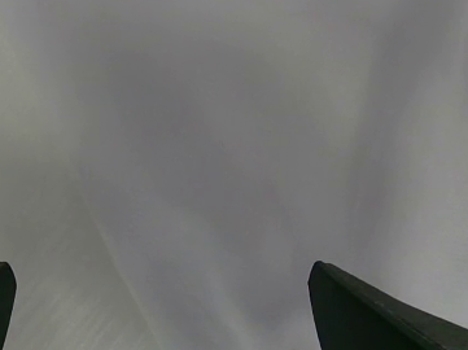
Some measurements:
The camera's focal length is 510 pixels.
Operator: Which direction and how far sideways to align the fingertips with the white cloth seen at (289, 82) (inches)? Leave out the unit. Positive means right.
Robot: +1.8
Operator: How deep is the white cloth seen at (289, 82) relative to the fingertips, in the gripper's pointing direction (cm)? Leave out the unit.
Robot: 6.8
